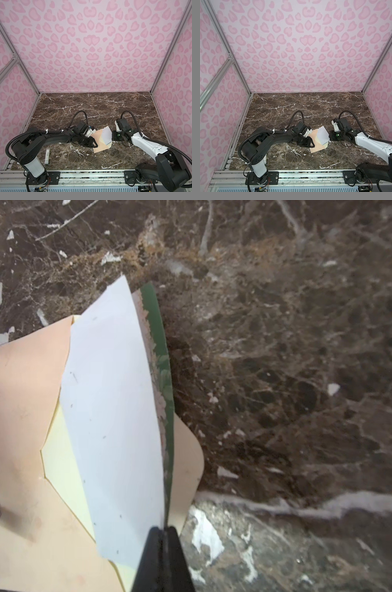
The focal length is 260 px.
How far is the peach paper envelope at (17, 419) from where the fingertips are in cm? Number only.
13.3

